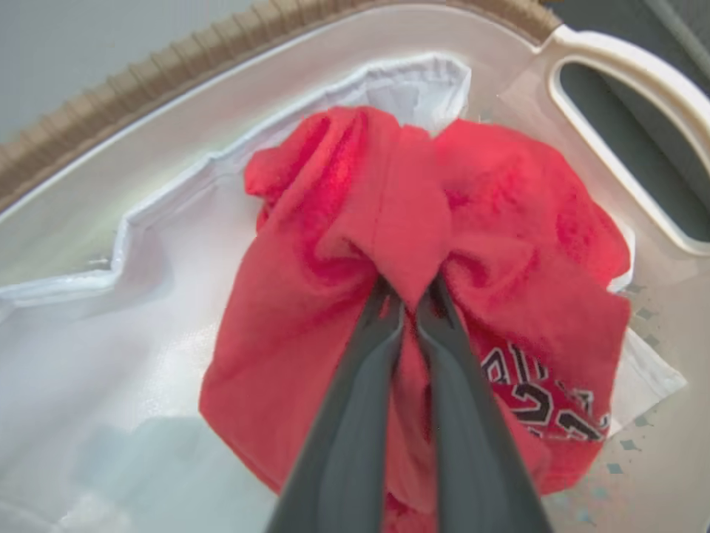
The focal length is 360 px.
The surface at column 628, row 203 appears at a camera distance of 135 mm.
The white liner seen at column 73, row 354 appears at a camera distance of 148 mm.
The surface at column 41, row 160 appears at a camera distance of 105 mm.
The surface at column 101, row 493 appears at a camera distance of 162 mm.
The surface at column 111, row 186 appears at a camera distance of 124 mm.
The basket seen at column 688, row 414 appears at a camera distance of 131 mm.
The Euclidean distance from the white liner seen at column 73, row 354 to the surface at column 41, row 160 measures 79 mm.
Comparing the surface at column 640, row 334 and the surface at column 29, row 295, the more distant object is the surface at column 640, row 334.
